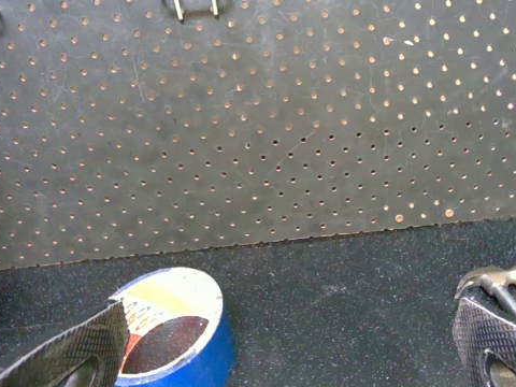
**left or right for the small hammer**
right

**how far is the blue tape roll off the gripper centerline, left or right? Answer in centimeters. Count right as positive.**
-5.4

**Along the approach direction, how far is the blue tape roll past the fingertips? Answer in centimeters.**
5.9

